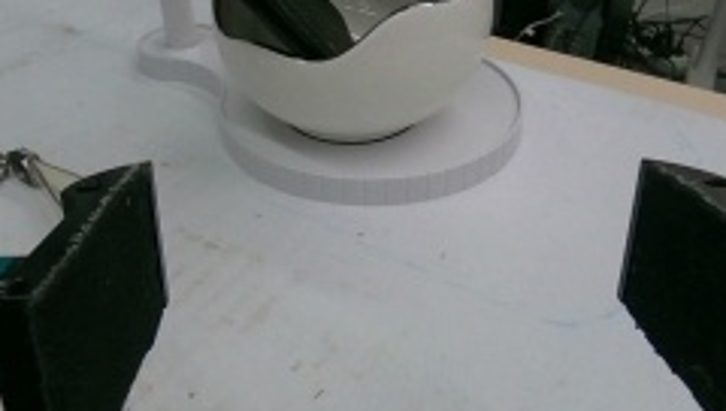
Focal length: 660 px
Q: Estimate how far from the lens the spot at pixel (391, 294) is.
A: I'd say 26.5 centimetres.
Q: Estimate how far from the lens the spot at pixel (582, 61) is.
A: I'd say 47.6 centimetres.
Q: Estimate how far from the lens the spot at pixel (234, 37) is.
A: I'd say 29.5 centimetres.
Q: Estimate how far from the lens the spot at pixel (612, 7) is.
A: I'd say 165.1 centimetres.
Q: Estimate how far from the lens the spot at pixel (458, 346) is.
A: I'd say 24.3 centimetres.
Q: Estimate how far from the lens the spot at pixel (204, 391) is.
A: I'd say 22.6 centimetres.
